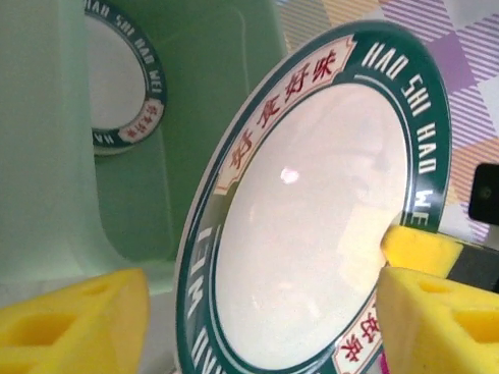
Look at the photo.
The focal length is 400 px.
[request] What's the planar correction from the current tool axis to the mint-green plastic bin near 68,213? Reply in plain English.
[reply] To center the mint-green plastic bin near 68,213 on the tool axis, the gripper moves 97 millimetres left and 50 millimetres down.
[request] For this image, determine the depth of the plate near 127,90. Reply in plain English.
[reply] The camera depth at the plate near 127,90 is 473 millimetres.
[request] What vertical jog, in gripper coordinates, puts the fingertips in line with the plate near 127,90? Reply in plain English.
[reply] The up/down move of the end effector in its own frame that lines it up with the plate near 127,90 is 84 millimetres down.
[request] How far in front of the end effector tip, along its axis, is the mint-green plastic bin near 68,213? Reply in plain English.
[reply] The forward distance from the fingertips along the approach axis to the mint-green plastic bin near 68,213 is 96 millimetres.
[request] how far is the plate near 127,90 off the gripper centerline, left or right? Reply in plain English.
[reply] Laterally, the plate near 127,90 lies away from the gripper tips by 155 millimetres left.
